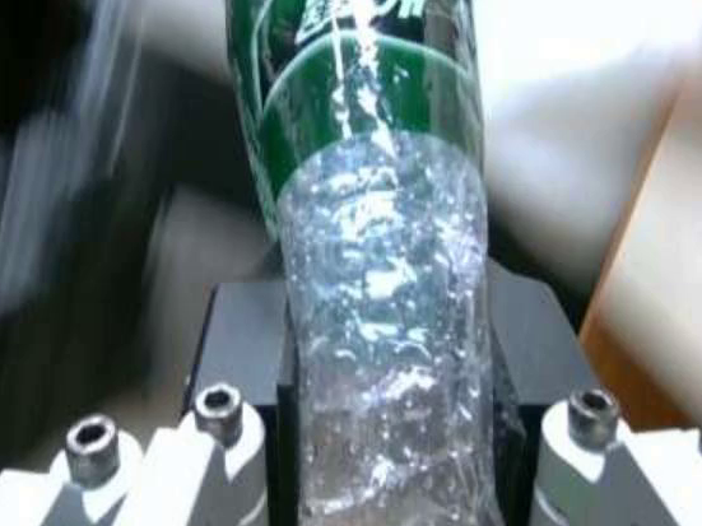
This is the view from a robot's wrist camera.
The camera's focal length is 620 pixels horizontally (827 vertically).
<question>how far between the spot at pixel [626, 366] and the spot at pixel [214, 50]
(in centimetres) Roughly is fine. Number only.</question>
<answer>43</answer>
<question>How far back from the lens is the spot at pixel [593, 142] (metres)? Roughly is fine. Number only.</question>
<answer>0.60</answer>
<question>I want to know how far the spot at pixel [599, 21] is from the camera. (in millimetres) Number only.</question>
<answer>602</answer>
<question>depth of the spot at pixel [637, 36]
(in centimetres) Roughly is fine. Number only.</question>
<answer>60</answer>
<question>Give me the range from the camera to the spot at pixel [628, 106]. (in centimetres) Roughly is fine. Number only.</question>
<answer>59</answer>
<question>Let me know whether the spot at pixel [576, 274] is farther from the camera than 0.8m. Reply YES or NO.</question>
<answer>NO</answer>
